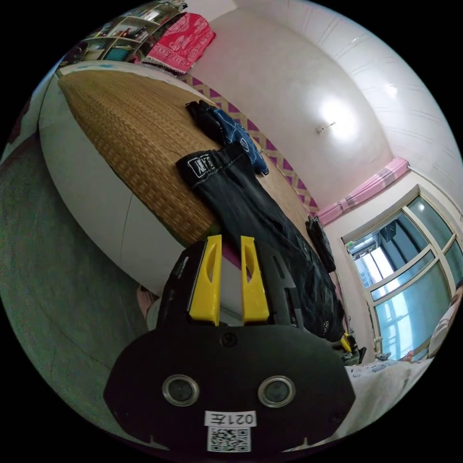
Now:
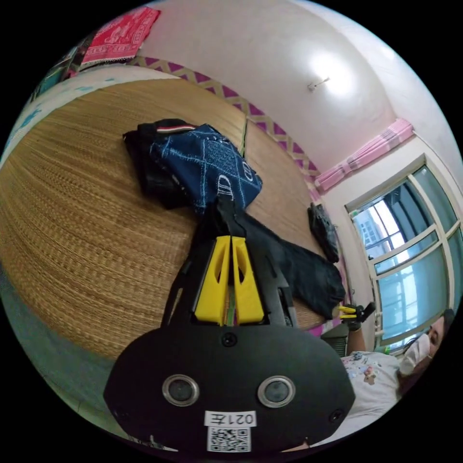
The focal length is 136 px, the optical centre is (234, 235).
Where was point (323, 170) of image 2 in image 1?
[322, 207]
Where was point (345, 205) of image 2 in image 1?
[342, 237]
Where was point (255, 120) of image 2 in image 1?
[269, 154]
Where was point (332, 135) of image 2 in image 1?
[333, 175]
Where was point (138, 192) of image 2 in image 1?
[194, 129]
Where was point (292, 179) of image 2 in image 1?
[294, 200]
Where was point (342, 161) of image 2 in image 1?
[341, 199]
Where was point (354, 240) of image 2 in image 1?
[350, 269]
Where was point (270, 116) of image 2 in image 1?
[281, 153]
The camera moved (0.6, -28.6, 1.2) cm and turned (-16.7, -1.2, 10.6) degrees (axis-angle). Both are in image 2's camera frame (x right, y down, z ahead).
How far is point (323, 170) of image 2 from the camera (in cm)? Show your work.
Match in image 1: (322, 207)
Lens distortion: too large to triangulate
Estimated depth ≈ 178.2 cm
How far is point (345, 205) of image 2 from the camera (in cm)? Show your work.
Match in image 1: (342, 237)
Lens distortion: too large to triangulate
Estimated depth ≈ 142.8 cm
